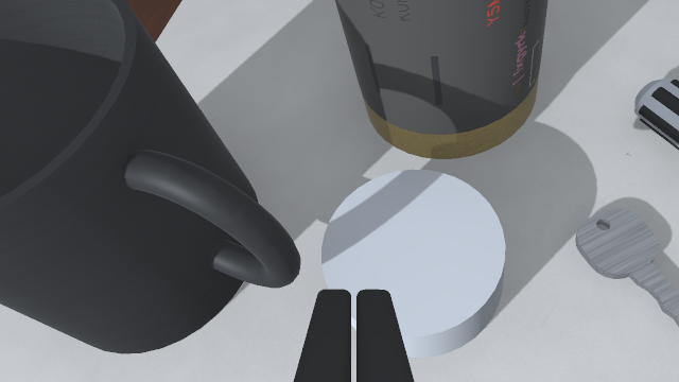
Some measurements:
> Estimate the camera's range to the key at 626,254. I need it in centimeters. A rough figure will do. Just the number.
16
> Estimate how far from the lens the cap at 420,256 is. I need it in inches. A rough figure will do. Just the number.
6
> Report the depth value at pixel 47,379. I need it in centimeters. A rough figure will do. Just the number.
19
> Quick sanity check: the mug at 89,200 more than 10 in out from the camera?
Nope.
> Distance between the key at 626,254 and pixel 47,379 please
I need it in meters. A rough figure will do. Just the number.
0.19
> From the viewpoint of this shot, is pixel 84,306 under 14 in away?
Yep.
